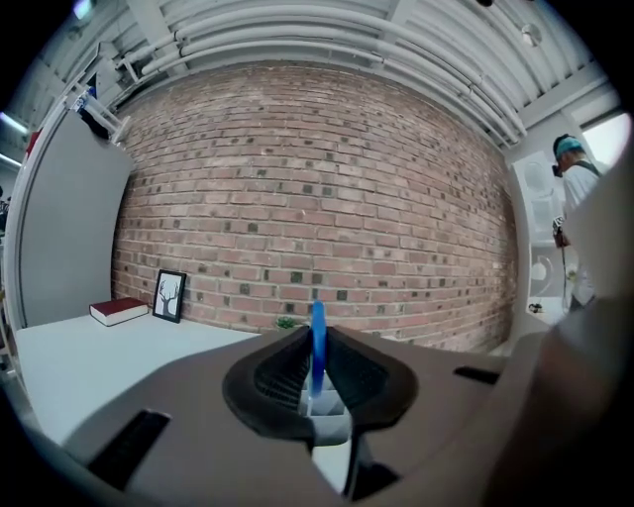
Estimate the real-world distance between the point at x=318, y=259 and the point at x=185, y=188. 689 mm.
Depth estimate for the point at x=185, y=188, please. 524 mm.
From the camera, how far is the point at x=378, y=241? 600 mm.
Distance between the point at x=378, y=241 and the point at x=392, y=313 please 323 mm.
Range to the point at x=388, y=282? 594 mm.
Can you tell how far the point at x=318, y=259 is from the camera? 567 mm.
Give the depth of the point at x=392, y=313 relative to the camera. 589 mm.
